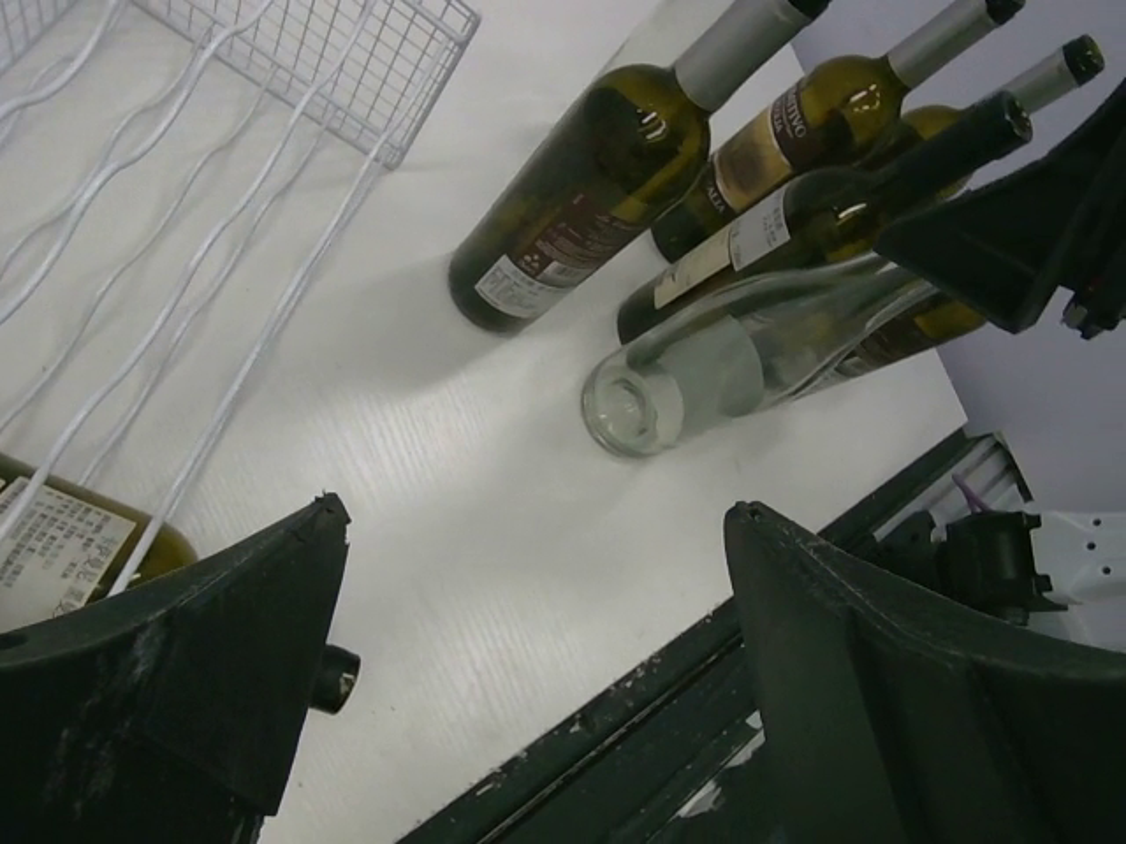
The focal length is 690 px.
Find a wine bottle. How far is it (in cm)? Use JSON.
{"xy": [822, 218], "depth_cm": 40.0}
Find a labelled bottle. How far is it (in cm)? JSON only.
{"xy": [1077, 62], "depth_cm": 41.5}
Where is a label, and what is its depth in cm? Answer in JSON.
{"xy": [760, 229], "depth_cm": 42.5}
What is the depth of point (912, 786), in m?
0.073
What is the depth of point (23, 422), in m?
0.333
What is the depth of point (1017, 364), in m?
0.776
